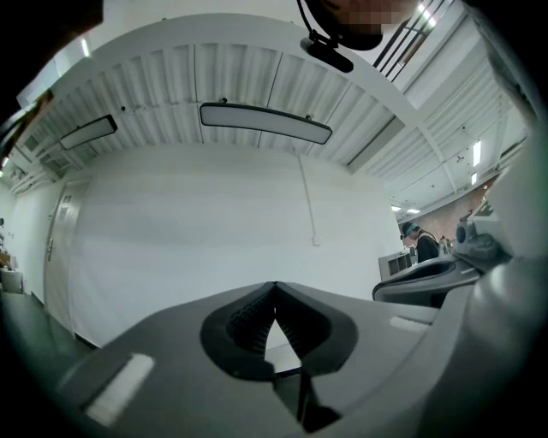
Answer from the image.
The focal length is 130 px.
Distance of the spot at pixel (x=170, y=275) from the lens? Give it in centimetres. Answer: 83.4 centimetres
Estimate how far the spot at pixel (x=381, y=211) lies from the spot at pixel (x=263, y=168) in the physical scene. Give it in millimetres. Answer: 1943 millimetres
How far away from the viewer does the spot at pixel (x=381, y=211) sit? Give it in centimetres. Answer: 174.5 centimetres
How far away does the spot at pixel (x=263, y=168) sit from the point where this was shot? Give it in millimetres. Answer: 1448 millimetres
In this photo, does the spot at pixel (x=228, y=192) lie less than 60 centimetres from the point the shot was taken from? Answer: no
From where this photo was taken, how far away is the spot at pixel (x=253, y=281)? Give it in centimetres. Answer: 98.3 centimetres
